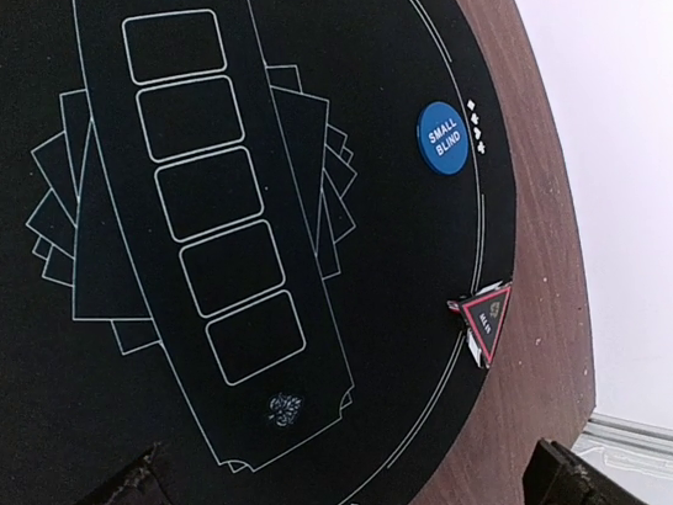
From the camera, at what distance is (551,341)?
1.233 feet

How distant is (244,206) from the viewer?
0.19 meters

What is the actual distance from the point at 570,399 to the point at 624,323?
11.4cm

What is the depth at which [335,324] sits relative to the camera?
220 millimetres

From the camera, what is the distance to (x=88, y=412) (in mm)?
147

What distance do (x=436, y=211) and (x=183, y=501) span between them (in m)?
0.22

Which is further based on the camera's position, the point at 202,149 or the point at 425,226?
the point at 425,226

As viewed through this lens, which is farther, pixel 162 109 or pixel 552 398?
pixel 552 398

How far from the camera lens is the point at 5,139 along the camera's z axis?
125 millimetres

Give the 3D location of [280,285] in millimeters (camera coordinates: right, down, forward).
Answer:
(-27, 16, 200)

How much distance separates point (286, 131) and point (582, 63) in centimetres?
31.7

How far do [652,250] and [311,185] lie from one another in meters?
0.38

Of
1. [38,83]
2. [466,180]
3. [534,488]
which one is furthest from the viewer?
[466,180]

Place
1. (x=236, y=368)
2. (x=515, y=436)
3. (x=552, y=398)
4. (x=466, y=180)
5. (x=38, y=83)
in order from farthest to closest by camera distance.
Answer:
(x=552, y=398), (x=515, y=436), (x=466, y=180), (x=236, y=368), (x=38, y=83)

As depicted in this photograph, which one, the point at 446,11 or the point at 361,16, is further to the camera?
the point at 446,11

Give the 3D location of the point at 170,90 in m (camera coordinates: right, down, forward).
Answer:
(-0.073, -0.071, 0.165)

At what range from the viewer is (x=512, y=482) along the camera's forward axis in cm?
35.3

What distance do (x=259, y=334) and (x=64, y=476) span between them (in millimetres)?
116

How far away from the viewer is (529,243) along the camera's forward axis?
0.34 metres

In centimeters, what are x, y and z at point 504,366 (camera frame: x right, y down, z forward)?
(14.1, 9.6, 32.4)

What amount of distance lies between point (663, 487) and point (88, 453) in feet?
2.06

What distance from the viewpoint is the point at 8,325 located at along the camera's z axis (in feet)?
0.42

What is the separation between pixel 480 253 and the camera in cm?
29.2
